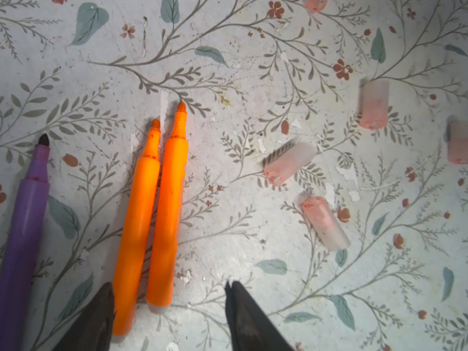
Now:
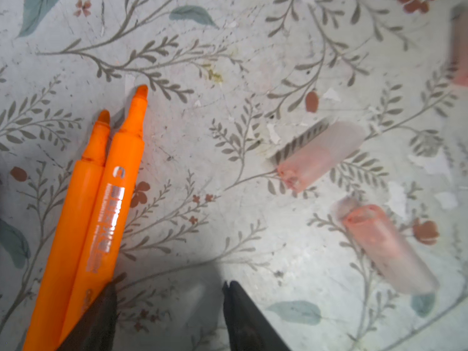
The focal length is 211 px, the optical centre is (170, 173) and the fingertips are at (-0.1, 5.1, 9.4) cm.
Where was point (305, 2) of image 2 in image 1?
[283, 60]
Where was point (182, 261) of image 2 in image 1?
[200, 233]
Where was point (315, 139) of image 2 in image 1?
[287, 152]
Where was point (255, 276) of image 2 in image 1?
[248, 243]
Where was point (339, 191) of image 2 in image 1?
[299, 187]
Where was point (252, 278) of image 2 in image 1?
[246, 244]
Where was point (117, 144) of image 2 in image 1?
[174, 146]
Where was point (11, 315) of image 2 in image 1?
[62, 278]
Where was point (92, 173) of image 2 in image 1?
[154, 167]
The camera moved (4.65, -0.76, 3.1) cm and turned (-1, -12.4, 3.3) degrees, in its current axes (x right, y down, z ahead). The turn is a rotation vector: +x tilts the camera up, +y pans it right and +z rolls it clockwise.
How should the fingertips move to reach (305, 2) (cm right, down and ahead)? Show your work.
Same point in image 1: (283, 60)
Lens distortion: small
Corrected for the turn = (283, 60) rotated by (1, 12.4, -3.3) degrees = (344, 28)
Shift in x = 344 - 305 = 39 px
Pixels from centre = 344 - 170 = 174 px
Depth = (focal length · move right - pixels from centre · move ahead) / shift = (211 · 4.65 - 174 · 3.1) / 39 = (981.15 - 539.4) / 39 = 441.75 / 39 = 11.3 cm
Right of the camera ≈ 7.2 cm
Down from the camera ≈ -8.6 cm
Offset = (right, down, depth) - fingertips = (7.2, -8.6, 11.3) - (-0.1, 5.1, 9.4) = (7.3, -13.7, 1.9) cm
Between the fingers? no
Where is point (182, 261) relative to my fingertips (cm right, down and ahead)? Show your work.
Same point in image 1: (200, 233)
Lens distortion: small
Corrected for the turn = (200, 233) rotated by (1, 12.4, -3.3) degrees = (252, 229)
Shift in x = 252 - 182 = 70 px
Pixels from centre = 252 - 170 = 82 px
Depth = (focal length · move right - pixels from centre · move ahead) / shift = (211 · 4.65 - 82 · 3.1) / 70 = (981.15 - 254.2) / 70 = 726.95 / 70 = 10.4 cm
Right of the camera ≈ 0.6 cm
Down from the camera ≈ 4.0 cm
Offset = (right, down, depth) - fingertips = (0.6, 4.0, 10.4) - (-0.1, 5.1, 9.4) = (0.7, -1.1, 1.0) cm
Between the fingers? maybe
